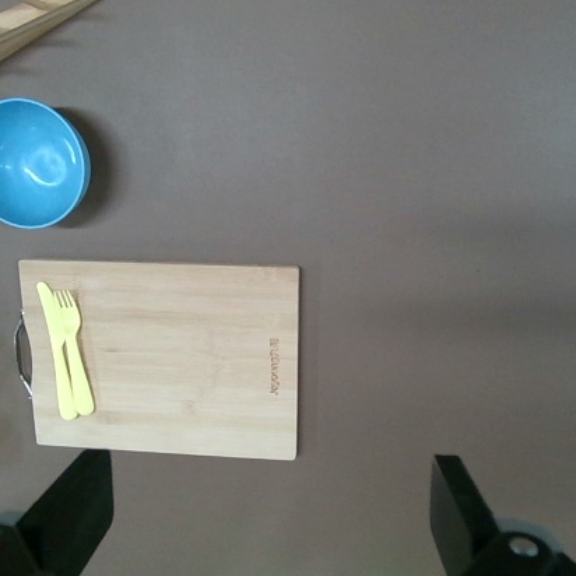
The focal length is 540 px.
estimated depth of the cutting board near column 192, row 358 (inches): 25.3
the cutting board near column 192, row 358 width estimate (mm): 327
